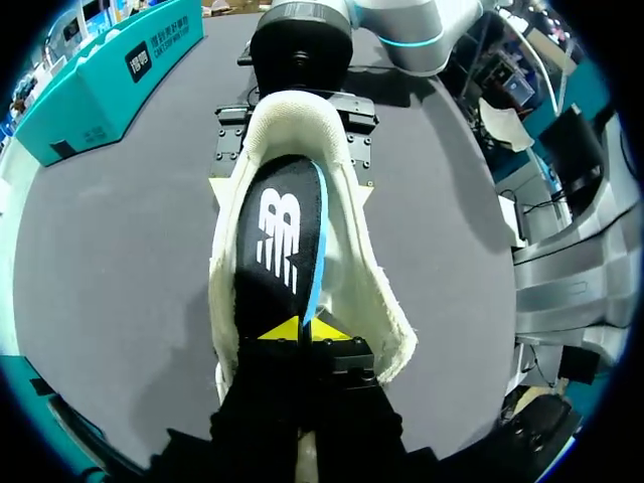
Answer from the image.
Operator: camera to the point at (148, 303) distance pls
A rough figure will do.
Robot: Approx. 14 centimetres
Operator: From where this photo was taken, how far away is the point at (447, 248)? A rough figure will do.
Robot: Approx. 22 centimetres
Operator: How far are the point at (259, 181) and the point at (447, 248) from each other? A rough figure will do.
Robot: Approx. 22 centimetres
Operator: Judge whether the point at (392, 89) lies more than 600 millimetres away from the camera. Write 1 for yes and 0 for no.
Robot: 0
